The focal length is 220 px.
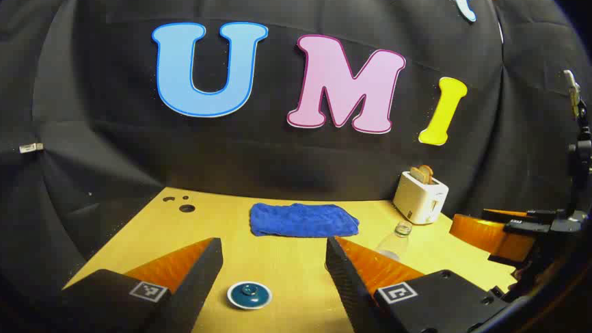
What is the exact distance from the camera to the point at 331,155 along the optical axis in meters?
0.71

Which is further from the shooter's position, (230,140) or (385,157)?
(385,157)

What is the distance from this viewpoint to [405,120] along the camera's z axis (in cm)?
66.9

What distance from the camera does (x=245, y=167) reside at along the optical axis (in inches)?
27.32

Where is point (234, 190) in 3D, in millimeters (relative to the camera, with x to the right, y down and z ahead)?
(-213, 100, 741)

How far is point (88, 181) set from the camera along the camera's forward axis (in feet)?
1.69

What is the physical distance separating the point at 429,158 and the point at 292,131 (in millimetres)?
565

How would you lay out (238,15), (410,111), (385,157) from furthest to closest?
1. (385,157)
2. (410,111)
3. (238,15)

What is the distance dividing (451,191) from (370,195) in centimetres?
40.7

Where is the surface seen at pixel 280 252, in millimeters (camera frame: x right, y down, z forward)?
(-34, 259, 531)

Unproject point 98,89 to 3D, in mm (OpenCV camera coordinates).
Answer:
(-649, -266, 448)

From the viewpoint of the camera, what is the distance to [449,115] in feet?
2.20

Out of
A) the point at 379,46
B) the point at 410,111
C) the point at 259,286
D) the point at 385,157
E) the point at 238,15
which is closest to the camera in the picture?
the point at 259,286

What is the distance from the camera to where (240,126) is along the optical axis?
616mm

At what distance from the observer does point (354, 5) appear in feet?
1.52

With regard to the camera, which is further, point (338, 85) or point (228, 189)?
point (228, 189)

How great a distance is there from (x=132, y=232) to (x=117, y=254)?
0.11 metres

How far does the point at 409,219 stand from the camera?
2.351ft

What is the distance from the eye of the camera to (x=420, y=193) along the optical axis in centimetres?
66.4

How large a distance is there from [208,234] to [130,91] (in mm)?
551

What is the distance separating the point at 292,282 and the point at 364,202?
521 mm

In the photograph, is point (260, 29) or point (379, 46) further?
point (379, 46)

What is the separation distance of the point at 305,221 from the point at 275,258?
188 mm
